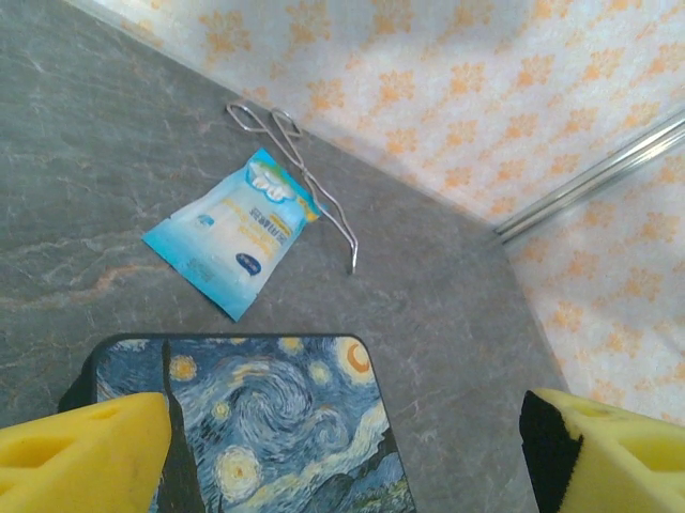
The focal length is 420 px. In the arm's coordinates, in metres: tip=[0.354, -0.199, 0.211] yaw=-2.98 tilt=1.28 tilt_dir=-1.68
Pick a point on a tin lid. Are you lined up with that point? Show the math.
Tin lid: at (258, 429)
Where the gripper would land if it went straight down: below the image
Offset right in the image ≈ 0.048 m
Offset up in the image ≈ 0.039 m
Image right, in the arm's axes = (cos(yaw), sin(yaw)) = (cos(-2.98), sin(-2.98)) = (-0.987, -0.161)
Image up, in the arm's axes = (-sin(yaw), cos(yaw)) = (0.161, -0.987)
Move = offset right × image right + offset up × image up = 0.048 × (-0.987, -0.161) + 0.039 × (0.161, -0.987) = (-0.041, -0.046) m
New position = tip + move = (0.354, -0.199) + (-0.041, -0.046) = (0.313, -0.245) m
Length of the move = √((-0.041)² + (-0.046)²) = 0.062 m
Lined up (within 0.02 m)? 0.062 ≥ 0.02, so no
